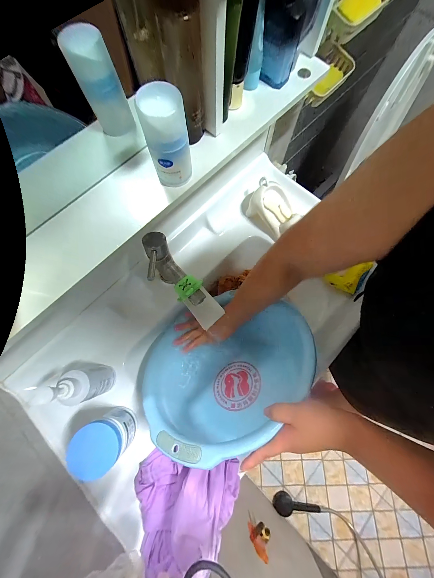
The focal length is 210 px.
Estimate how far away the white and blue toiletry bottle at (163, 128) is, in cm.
24.2
